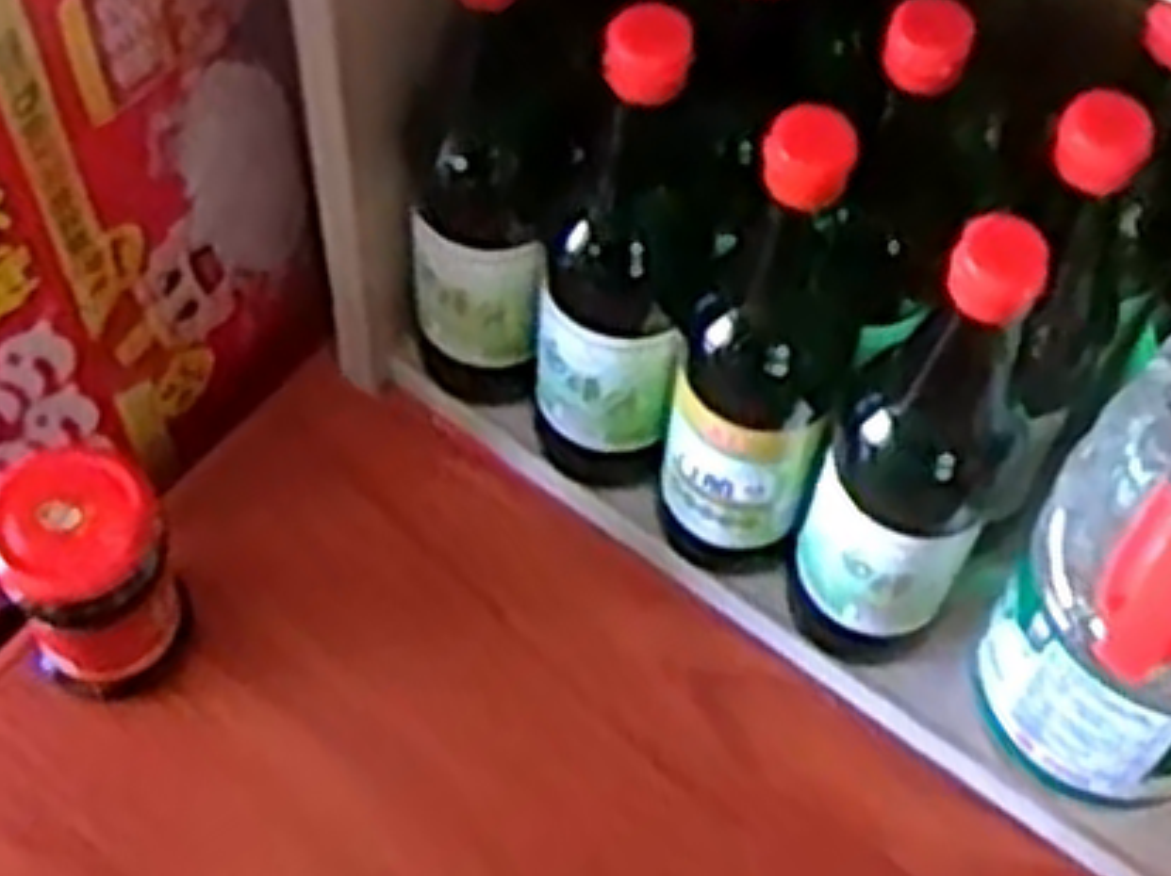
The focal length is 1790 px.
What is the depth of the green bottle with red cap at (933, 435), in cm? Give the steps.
Edges: (1034, 224), (824, 648)
Physical size ≈ 18.0 cm
Apparent size = √((1034 - 824)² + (648 - 224)²) = 473 px
Distance = focal length · physical size / apparent size = 1790 · 18.0 / 473 = 68.1 cm
